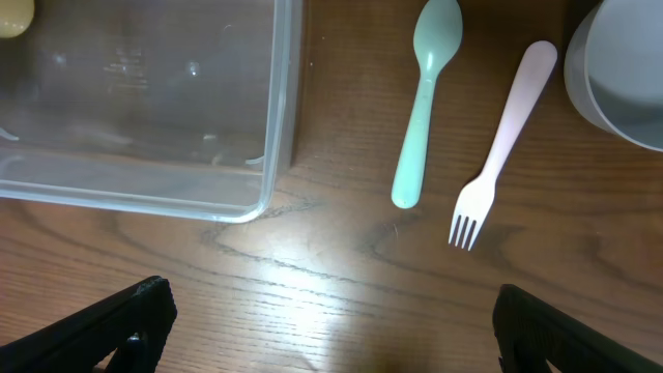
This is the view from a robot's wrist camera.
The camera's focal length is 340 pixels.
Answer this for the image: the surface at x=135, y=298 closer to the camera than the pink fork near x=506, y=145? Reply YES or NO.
YES.
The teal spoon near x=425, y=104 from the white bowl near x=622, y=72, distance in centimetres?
13.6cm.
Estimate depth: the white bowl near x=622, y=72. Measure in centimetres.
23.4cm.
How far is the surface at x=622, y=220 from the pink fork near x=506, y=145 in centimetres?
10.8cm.
